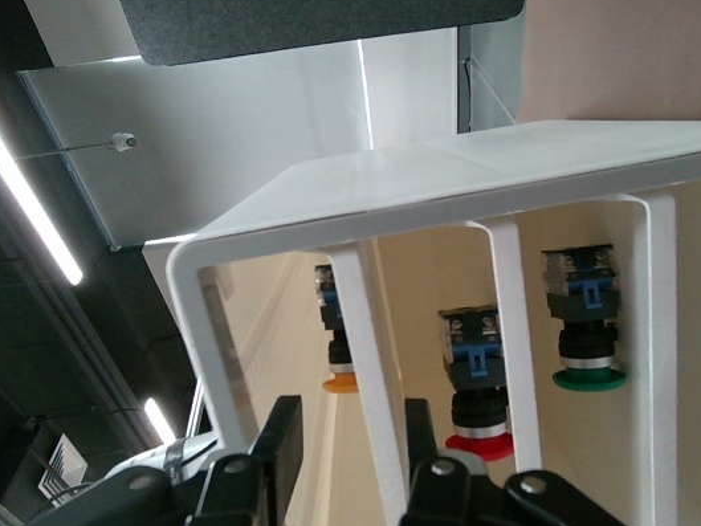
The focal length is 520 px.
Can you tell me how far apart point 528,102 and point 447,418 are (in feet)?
1.51

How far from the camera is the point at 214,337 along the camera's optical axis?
217 millimetres

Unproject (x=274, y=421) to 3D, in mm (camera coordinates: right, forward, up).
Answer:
(-21, 146, -44)

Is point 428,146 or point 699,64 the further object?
point 428,146

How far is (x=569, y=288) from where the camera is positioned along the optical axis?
0.27 metres

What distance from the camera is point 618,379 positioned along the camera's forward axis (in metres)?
0.27

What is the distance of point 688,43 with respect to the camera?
30.8cm

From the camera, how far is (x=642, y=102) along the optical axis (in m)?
0.37

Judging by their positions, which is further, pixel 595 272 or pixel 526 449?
pixel 595 272

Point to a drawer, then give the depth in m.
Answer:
(370,376), 0.224 m

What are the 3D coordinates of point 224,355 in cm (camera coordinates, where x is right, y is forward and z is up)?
(-5.3, 22.2, -3.9)

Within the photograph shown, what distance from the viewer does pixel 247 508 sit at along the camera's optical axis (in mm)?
102

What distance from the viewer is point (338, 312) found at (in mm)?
300

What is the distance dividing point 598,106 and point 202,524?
0.46 metres

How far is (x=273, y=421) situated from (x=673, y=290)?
0.592 ft

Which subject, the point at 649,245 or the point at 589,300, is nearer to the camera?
the point at 649,245

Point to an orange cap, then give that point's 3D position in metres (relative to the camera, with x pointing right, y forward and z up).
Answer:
(338, 382), at (-0.007, 0.309, -0.071)

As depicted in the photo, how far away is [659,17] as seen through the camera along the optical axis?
1.096ft

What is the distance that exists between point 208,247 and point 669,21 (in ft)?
1.09
